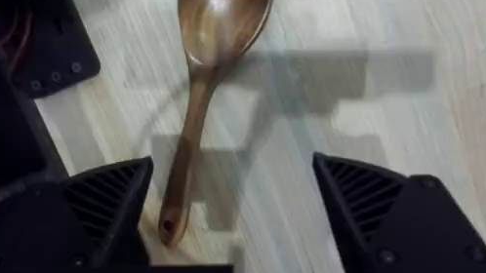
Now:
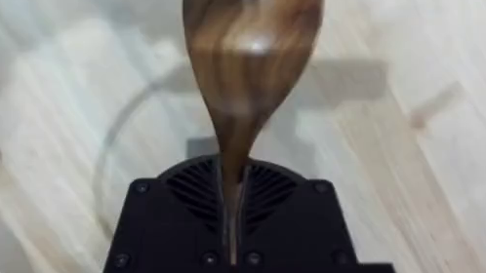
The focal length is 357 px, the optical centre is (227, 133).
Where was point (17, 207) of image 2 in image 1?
[106, 122]
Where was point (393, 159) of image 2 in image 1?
out of view
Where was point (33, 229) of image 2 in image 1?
[117, 147]
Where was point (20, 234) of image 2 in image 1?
[104, 149]
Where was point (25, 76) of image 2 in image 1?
out of view
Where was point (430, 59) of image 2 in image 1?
out of view
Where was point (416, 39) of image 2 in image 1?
out of view
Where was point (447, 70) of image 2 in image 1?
out of view
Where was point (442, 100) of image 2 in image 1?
out of view
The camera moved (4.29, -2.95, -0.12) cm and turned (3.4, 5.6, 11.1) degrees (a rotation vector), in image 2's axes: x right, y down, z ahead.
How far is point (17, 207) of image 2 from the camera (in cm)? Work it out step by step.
In image 1: (106, 122)
Lens distortion: small
With the camera's turn undone = (106, 122) rotated by (-3.4, -5.6, -11.1) degrees = (68, 171)
Parallax in x = 68 - 17 = 51 px
Pixels from centre = 68 - 227 = -159 px
Depth = (focal length * move right - pixels from centre * move ahead) / parallax = (357 * 4.29 - (-159) * (-0.12)) / 51 = (1531.53 - 19.08) / 51 = 1512.45 / 51 = 29.7 cm
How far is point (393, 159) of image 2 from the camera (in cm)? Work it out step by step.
In image 1: out of view, so can't triangulate
Depth by eye ~ 27.9 cm
